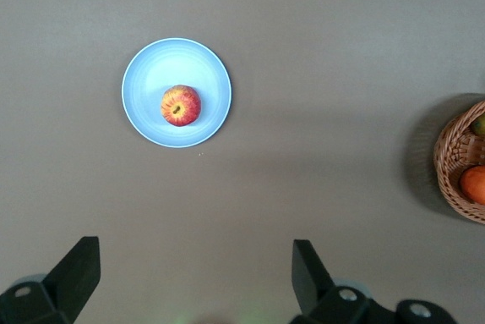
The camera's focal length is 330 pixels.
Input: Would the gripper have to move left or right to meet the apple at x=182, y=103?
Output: left
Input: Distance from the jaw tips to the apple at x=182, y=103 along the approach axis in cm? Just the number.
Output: 40.5
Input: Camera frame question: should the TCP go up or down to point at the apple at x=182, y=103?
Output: up
